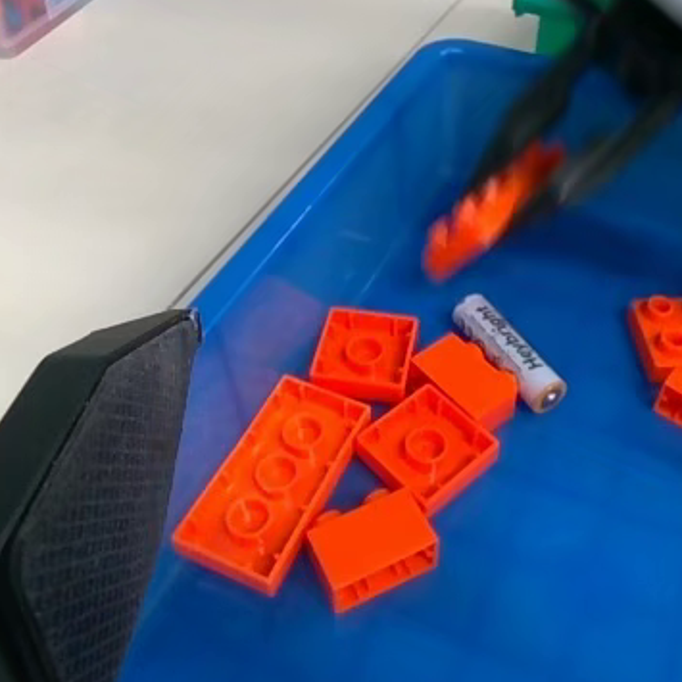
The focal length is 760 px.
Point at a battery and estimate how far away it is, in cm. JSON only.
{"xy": [540, 389], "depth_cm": 24.1}
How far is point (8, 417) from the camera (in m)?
0.068
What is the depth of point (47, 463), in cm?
6.2
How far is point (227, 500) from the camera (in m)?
0.210
